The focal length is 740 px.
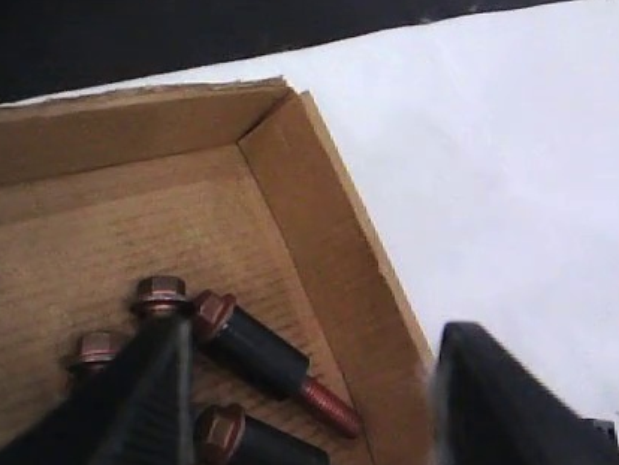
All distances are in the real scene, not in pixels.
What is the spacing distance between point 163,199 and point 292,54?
4.20 inches

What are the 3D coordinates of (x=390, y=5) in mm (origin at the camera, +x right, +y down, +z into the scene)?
(44, -122, 388)

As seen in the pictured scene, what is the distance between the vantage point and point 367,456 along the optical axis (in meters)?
0.272

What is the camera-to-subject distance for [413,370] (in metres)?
0.254

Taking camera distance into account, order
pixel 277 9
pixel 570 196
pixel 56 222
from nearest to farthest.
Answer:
pixel 56 222 < pixel 277 9 < pixel 570 196

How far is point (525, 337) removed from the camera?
349 millimetres

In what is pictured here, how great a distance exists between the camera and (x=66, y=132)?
0.224m

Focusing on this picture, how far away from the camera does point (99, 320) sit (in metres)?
0.239

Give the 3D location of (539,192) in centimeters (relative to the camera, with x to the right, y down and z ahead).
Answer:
(12.3, -2.2, 39.7)

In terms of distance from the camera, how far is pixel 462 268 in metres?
0.343

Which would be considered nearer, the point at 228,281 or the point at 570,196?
the point at 228,281

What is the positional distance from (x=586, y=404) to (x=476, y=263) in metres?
0.083

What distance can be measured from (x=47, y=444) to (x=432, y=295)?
259 mm

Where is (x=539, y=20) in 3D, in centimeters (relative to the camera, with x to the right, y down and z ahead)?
(14.7, -13.6, 46.6)

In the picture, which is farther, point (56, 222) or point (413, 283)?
point (413, 283)

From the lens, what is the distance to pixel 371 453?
0.896ft

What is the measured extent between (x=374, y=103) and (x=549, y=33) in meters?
0.180

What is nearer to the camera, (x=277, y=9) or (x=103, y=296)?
(x=103, y=296)

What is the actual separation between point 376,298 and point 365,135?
10.6 cm

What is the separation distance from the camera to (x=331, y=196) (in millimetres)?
263

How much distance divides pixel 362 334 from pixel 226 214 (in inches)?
2.63

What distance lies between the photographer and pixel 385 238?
32.3cm

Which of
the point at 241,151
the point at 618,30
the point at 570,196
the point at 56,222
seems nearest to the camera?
the point at 56,222
